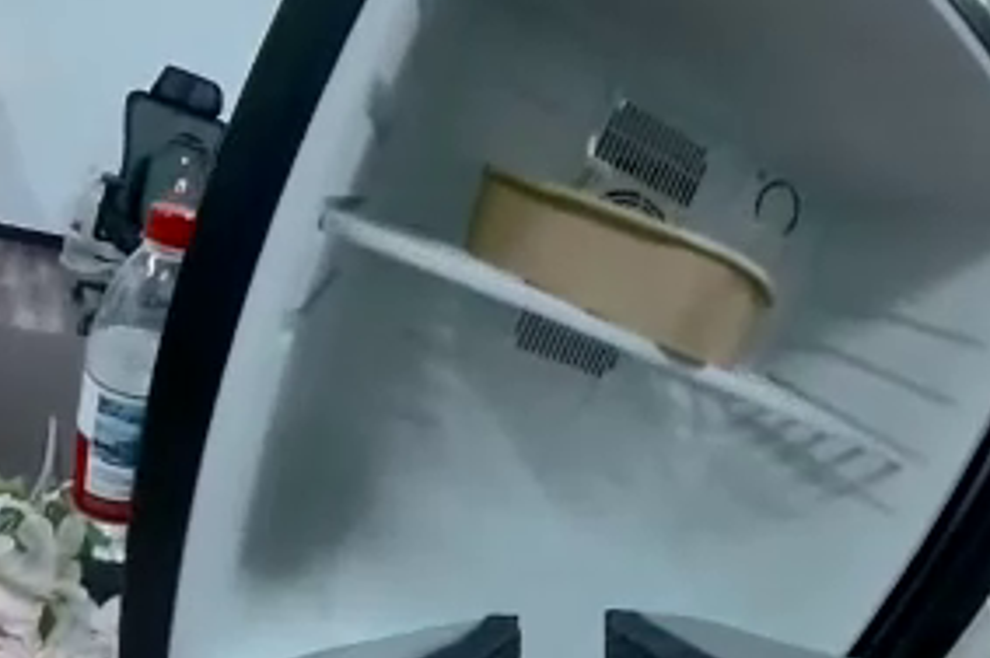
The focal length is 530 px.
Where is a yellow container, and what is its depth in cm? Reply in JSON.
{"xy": [624, 267], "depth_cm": 22.5}
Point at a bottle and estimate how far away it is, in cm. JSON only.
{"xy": [127, 386], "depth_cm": 24.2}
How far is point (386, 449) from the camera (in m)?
0.383
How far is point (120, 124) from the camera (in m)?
2.035
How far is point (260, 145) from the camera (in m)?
0.128
